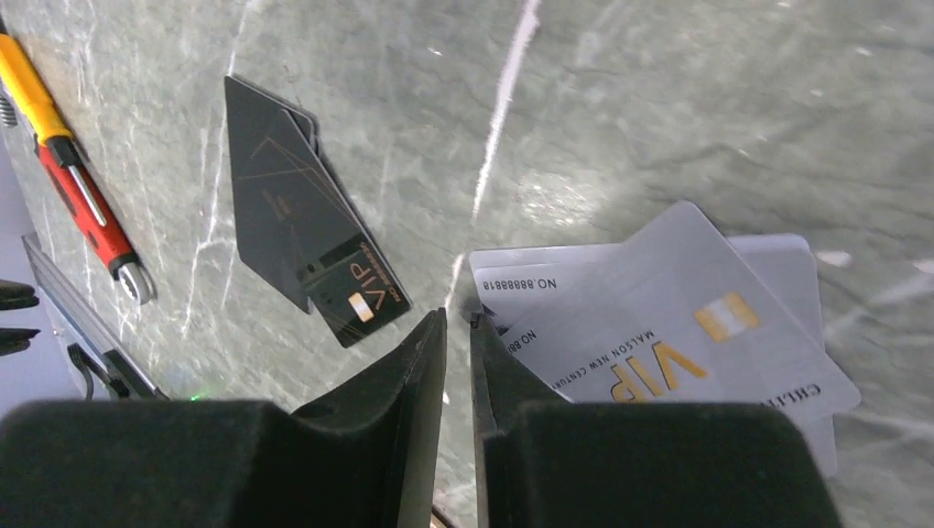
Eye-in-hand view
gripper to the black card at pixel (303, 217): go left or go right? Looks like left.
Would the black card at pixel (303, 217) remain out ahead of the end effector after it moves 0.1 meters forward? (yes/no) no
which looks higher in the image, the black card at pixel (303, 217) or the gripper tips The black card at pixel (303, 217) is higher in the image.
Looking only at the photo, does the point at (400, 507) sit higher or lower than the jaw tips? The point at (400, 507) is lower in the photo.
